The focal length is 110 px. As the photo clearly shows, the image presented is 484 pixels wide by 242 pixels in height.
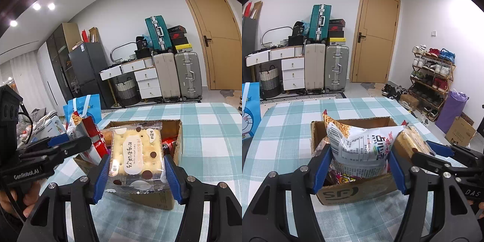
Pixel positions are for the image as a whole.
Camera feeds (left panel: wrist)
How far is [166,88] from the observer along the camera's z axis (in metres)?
1.815

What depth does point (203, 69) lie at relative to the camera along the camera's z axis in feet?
5.449

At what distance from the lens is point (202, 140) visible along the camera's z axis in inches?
11.20

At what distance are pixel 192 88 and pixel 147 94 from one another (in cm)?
84.1

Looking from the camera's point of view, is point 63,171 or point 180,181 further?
point 63,171

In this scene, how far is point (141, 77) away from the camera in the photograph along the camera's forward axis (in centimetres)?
191.5

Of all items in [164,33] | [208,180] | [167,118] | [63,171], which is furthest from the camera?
[164,33]

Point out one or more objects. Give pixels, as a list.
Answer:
- clear cracker pack (137,152)

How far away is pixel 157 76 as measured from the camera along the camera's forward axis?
5.846 ft

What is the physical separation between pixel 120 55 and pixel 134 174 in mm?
2684

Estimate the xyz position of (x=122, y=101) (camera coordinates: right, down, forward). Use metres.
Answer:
(0.029, -0.418, 2.399)

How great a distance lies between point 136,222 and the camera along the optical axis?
162 millimetres

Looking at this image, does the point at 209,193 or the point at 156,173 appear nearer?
the point at 209,193

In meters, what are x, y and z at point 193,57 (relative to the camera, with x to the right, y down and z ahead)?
(1.047, -1.010, 1.285)

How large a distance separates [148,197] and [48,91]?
4.391 meters

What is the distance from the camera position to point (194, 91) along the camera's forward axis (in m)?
1.559

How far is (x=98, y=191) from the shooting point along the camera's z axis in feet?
0.228

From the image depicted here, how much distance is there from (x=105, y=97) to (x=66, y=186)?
2.561m
